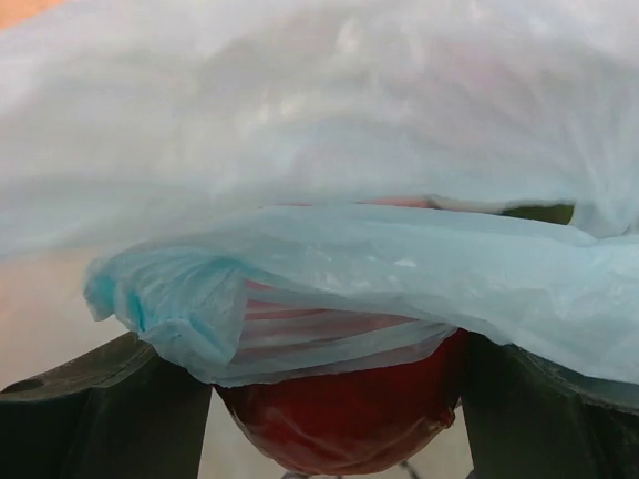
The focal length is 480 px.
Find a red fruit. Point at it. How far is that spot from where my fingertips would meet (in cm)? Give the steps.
Where the fingertips would meet: at (339, 305), depth ~ 14.8 cm
Red fruit: at (341, 424), depth ~ 10.5 cm
Forward = object depth - fingertip depth = 10.5 - 14.8 = -4.3 cm
Right of the fingertips ~ 0.1 cm
Down from the fingertips ~ 1.8 cm
Straight-line distance = sqrt(forward**2 + right**2 + down**2) = sqrt((-4.3)**2 + 0.1**2 + 1.8**2) = 4.7 cm
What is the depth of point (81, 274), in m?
0.270
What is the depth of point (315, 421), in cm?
10.5
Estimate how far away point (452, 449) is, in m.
0.232
